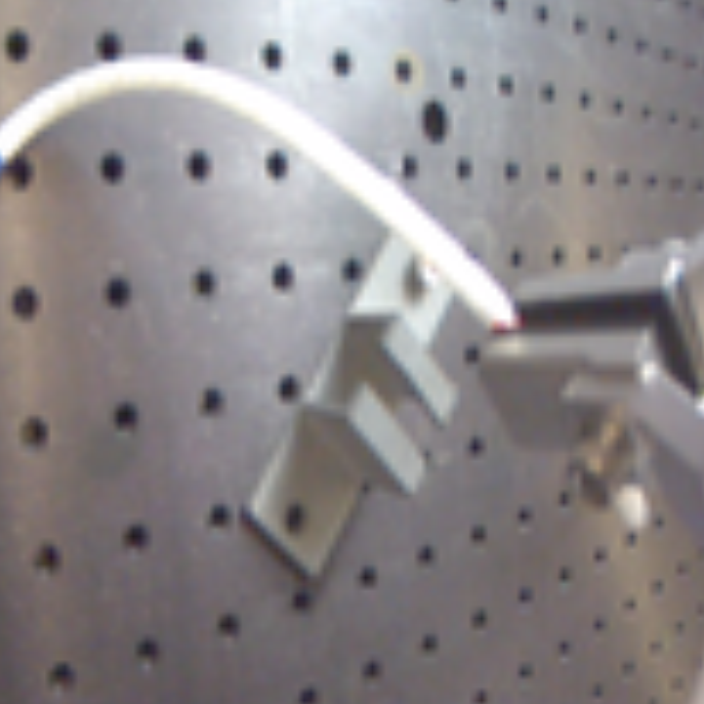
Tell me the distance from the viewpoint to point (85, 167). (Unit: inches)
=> 7.0
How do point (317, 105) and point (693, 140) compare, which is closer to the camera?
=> point (317, 105)
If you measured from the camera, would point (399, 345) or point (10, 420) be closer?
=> point (10, 420)
